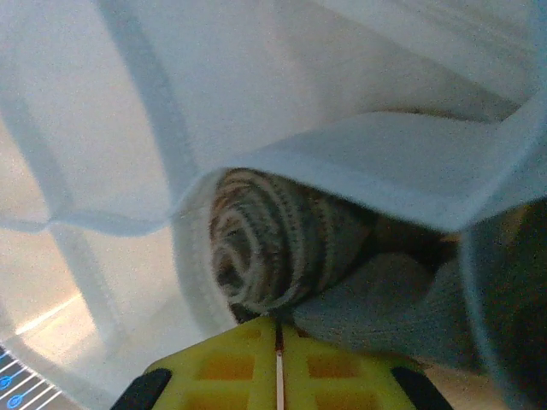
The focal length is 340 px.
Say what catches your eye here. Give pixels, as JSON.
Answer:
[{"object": "brown-beige knit sock", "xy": [273, 240]}, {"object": "olive-grey knit sock", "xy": [377, 313]}, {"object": "socks", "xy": [316, 282]}]

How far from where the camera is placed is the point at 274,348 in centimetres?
7.2

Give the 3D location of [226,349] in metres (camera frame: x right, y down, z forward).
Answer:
(-0.010, 0.030, 0.071)

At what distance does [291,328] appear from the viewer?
79 mm

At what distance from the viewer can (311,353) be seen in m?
0.070

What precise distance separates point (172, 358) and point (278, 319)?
1.06 inches

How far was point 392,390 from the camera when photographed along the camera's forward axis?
56 mm

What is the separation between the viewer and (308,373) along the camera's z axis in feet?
0.204

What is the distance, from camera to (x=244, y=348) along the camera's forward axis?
0.071 metres

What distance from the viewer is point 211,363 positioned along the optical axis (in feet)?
0.225

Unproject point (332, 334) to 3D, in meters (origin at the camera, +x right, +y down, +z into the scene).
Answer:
(0.012, 0.026, 0.069)

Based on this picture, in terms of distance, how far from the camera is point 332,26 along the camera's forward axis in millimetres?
92
